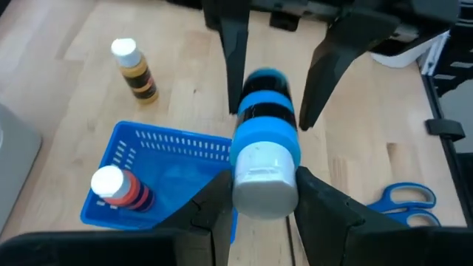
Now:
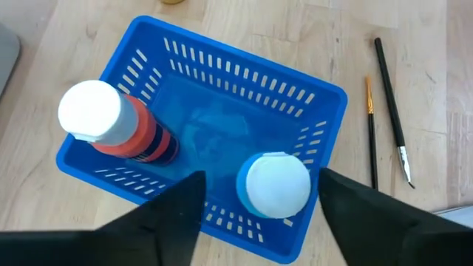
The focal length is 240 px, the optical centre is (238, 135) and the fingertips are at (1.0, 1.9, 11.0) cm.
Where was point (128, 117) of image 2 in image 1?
[126, 182]
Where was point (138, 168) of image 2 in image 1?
[127, 213]
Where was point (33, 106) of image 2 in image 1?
[50, 180]
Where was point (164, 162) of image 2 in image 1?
[145, 208]
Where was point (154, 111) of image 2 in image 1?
[134, 174]
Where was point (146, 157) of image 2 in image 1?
[134, 205]
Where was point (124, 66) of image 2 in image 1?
[114, 152]
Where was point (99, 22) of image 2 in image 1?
[96, 119]
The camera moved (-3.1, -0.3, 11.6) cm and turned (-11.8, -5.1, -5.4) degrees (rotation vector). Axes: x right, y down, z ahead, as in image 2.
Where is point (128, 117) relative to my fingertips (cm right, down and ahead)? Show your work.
In image 1: (126, 182)
Lens distortion: small
Without the rotation = (126, 182) rotated by (11.8, 5.1, 5.4) degrees = (151, 122)
Disparity in x = 151 - 128 = 23 px
Pixels from centre = 151 - 238 = -87 px
Depth = (focal length × move right - pixels from centre × move ahead) / disparity = (240 × (-3.1) - (-87) × 11.6) / 23 = (-744 - (-1009.2)) / 23 = 265.2 / 23 = 11.5 cm
Right of the camera = (x - centre x) × depth / focal length = (128 - 238) × 11.5 / 240 = -5.3 cm
Down from the camera = (y - centre y) × depth / focal length = (117 - 135) × 11.5 / 240 = -0.9 cm
Offset = (right, down, depth) - fingertips = (-5.3, -0.9, 11.5) - (1.0, 1.9, 11.0) = (-6.3, -2.8, 0.5) cm
Would the fingertips close on that exact spot? no
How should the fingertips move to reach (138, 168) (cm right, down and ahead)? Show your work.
In image 1: (127, 213)
Lens distortion: small, but there's too little parallax to triangulate reliably
Depth by eye ≈ 18.9 cm
Right of the camera = (x - centre x) × depth / focal length = (138 - 238) × 18.9 / 240 = -7.9 cm
Down from the camera = (y - centre y) × depth / focal length = (168 - 135) × 18.9 / 240 = 2.6 cm
Offset = (right, down, depth) - fingertips = (-7.9, 2.6, 18.9) - (1.0, 1.9, 11.0) = (-8.9, 0.7, 7.9) cm
Would the fingertips close on that exact spot? no
